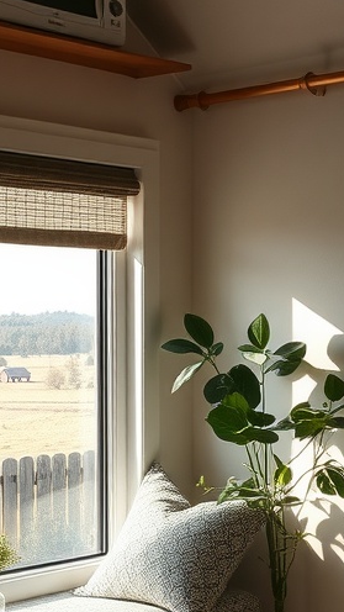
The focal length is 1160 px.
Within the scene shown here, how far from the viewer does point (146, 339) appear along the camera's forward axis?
12.0 feet

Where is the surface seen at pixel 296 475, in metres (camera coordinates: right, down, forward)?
(0.38, 0.52, 3.52)

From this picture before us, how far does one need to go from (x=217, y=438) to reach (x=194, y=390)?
0.19 metres

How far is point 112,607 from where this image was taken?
3193 mm

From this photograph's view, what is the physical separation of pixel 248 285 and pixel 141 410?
52 centimetres

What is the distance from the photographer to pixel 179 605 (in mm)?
3157

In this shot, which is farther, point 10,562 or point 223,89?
point 223,89

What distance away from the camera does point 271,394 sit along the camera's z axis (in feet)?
11.8

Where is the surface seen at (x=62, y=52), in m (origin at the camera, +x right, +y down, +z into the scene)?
(-0.30, -0.69, 3.27)

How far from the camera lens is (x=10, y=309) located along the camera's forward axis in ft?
11.1

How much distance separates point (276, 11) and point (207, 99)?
38 cm

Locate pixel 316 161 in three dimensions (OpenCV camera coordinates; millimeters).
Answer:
(426, -424, 3514)

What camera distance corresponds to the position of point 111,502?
142 inches

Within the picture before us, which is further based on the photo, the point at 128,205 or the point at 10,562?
the point at 128,205

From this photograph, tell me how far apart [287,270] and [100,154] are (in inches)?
26.1

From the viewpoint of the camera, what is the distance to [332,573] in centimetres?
341

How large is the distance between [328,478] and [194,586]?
503mm

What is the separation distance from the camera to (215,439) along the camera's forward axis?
376 cm

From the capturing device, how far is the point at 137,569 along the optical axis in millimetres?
3236

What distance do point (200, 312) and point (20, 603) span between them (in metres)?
1.13
